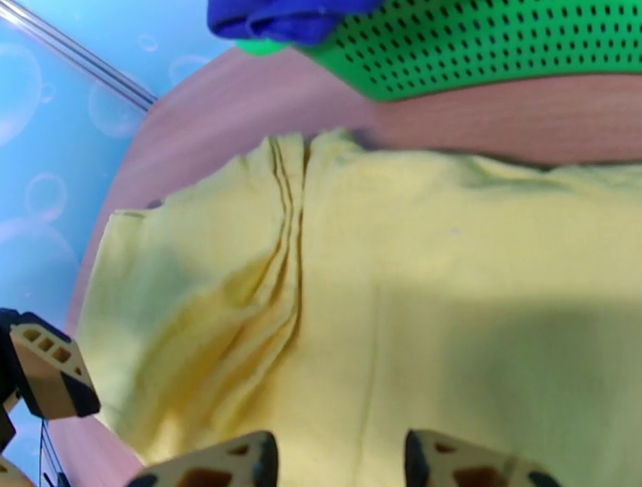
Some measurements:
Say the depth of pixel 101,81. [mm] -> 653
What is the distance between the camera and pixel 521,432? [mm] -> 113
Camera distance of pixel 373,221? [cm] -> 19
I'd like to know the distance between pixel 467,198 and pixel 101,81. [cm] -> 82
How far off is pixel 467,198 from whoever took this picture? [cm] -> 16
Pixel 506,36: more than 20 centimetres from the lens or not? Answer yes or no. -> no
